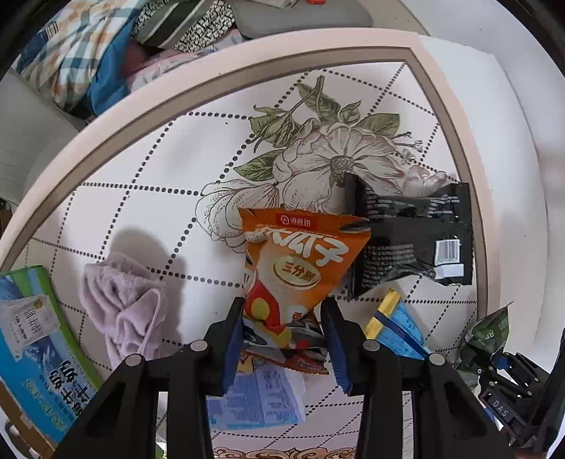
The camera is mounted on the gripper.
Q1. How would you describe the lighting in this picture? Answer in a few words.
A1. Bright enough to see clearly

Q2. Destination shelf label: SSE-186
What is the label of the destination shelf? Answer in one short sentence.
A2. The destination shelf label is SSE-186.

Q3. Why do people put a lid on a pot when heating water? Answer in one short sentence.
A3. A lid keeps the heat in so the water boils sooner.

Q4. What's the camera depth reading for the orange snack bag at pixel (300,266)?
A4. 10.7 centimetres

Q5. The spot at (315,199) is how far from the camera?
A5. 14.1 centimetres

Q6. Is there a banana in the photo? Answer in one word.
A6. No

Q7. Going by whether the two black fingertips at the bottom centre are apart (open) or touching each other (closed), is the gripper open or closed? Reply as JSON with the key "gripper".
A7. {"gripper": "open"}

